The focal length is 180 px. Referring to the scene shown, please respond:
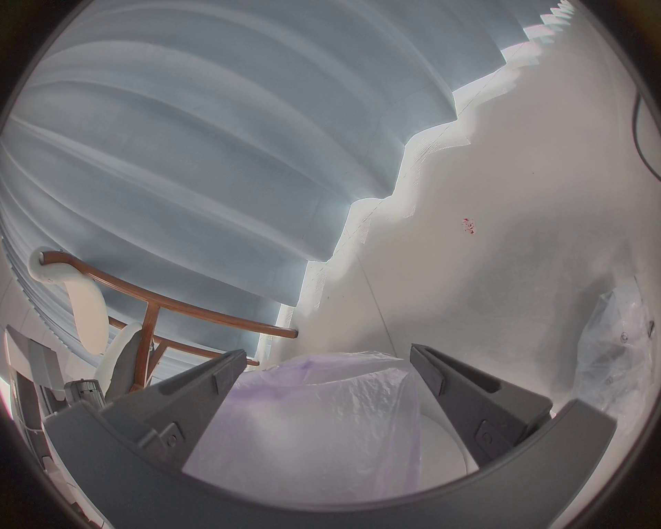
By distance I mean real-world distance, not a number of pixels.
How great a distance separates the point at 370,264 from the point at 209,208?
0.354 metres

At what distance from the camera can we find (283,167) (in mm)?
351

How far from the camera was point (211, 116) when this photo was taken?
245mm

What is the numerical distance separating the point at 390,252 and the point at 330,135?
0.779ft

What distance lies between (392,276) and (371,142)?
260mm

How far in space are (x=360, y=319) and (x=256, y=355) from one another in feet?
2.003

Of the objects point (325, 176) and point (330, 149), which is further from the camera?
point (325, 176)

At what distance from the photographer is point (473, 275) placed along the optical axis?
0.633 ft

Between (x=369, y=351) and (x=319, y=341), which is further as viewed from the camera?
(x=319, y=341)

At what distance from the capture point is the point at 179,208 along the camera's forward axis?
34.8cm

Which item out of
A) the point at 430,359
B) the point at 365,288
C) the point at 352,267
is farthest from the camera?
the point at 352,267

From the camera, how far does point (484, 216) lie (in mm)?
202

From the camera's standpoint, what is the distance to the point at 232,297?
535mm

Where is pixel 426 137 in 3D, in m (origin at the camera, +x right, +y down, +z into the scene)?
(0.235, -0.310, 0.346)

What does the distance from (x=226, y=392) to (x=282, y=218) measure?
341 millimetres

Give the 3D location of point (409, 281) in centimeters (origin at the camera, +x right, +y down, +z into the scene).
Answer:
(13.0, 2.7, 27.6)

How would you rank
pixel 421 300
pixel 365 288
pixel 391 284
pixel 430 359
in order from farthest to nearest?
pixel 365 288 → pixel 391 284 → pixel 421 300 → pixel 430 359

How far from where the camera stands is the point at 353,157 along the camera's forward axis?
0.286 metres

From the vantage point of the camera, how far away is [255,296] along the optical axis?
575 millimetres

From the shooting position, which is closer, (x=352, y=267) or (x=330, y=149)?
(x=330, y=149)

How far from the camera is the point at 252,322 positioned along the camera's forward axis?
0.456 m

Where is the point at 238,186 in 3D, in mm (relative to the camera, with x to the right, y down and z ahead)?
(-180, -155, 312)

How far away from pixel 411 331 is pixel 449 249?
0.438 ft
